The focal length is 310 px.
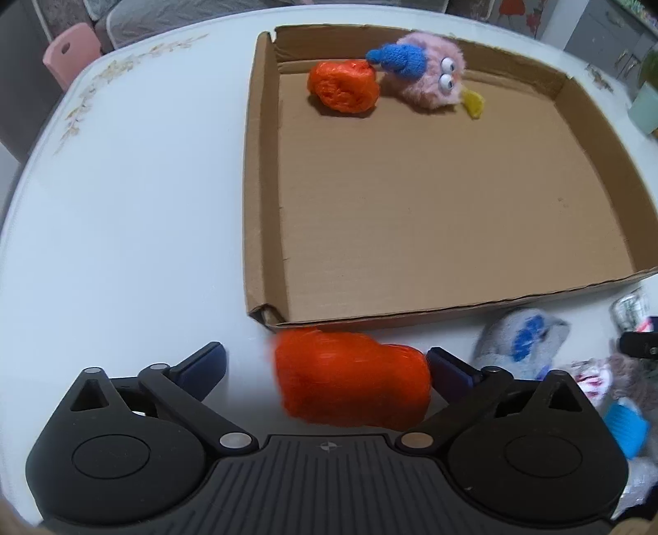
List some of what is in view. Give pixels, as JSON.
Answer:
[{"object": "grey-blue sock", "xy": [522, 336]}, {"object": "shallow cardboard box", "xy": [263, 173]}, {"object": "pink fluffy toy", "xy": [428, 76]}]

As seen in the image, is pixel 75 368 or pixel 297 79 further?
pixel 297 79

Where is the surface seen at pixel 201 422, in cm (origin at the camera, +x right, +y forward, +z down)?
(-3.3, 6.7, 3.6)

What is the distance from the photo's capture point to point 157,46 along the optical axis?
24.7cm

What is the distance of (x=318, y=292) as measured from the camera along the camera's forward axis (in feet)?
0.511

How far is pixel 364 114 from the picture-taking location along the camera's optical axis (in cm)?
19.6

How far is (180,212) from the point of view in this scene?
0.167 meters

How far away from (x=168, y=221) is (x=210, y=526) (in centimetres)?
16.8

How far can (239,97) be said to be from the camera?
8.13 inches

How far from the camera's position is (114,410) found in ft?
0.203

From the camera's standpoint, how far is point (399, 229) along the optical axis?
6.63 inches

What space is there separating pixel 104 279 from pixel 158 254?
1.64 inches

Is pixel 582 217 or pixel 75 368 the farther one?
pixel 582 217

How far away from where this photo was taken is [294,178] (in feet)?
0.582

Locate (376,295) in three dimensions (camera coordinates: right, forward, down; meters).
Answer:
(0.023, 0.155, 0.009)

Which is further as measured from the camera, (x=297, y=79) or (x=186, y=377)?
(x=297, y=79)

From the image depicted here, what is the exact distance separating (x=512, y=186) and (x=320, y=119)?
0.469ft

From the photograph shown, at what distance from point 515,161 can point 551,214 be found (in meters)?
0.049
